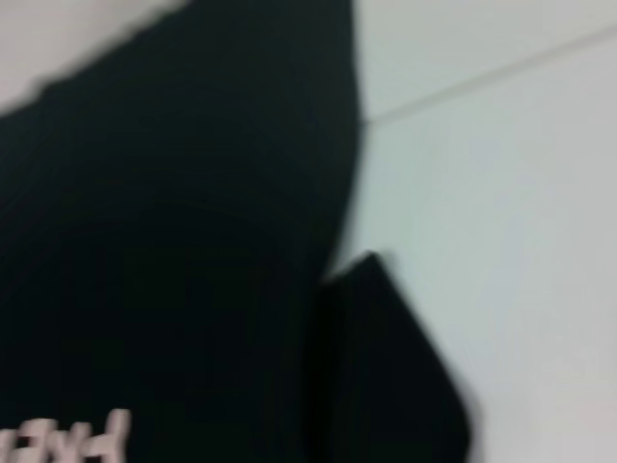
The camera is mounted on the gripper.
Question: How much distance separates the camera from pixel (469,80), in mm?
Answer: 360mm

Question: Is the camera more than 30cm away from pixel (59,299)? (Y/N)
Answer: Y

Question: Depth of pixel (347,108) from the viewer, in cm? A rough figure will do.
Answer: 41cm

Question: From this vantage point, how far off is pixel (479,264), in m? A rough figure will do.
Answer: 0.30m

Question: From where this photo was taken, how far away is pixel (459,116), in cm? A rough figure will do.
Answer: 35cm

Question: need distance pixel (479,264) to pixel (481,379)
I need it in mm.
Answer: 59mm

